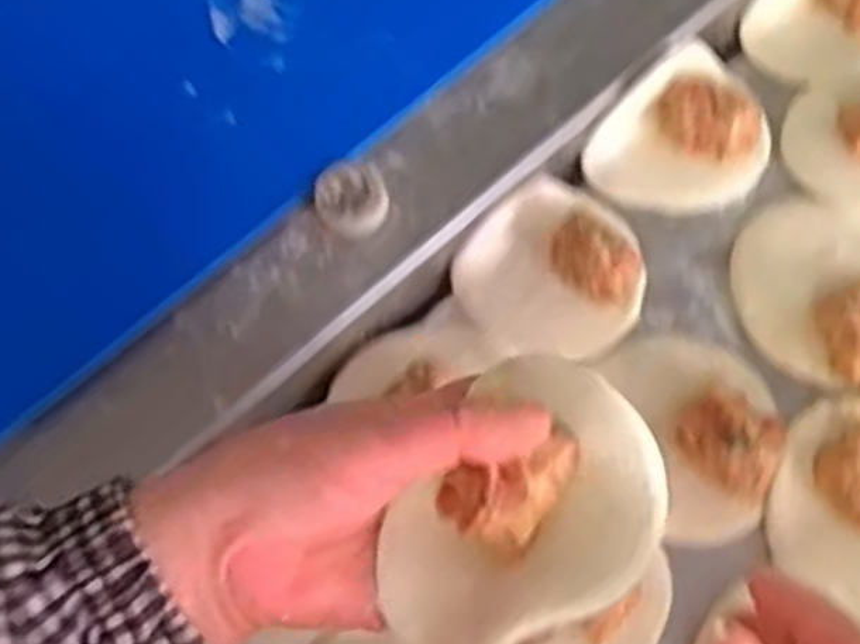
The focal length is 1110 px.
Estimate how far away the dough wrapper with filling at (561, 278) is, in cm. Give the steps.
Endpoints: (490, 212), (628, 333)
Physical span ≈ 8.4 cm
Span in the image = √((628 - 490)² + (333 - 212)²) = 184 px
Depth = focal length × physical span / span in the image = 1110 × 8.4 / 184 = 50.7 cm
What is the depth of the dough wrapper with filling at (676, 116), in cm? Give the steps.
Endpoints: (591, 187), (720, 59)
Physical span ≈ 8.7 cm
Span in the image = √((720 - 591)² + (187 - 59)²) = 182 px
Depth = focal length × physical span / span in the image = 1110 × 8.7 / 182 = 53.1 cm
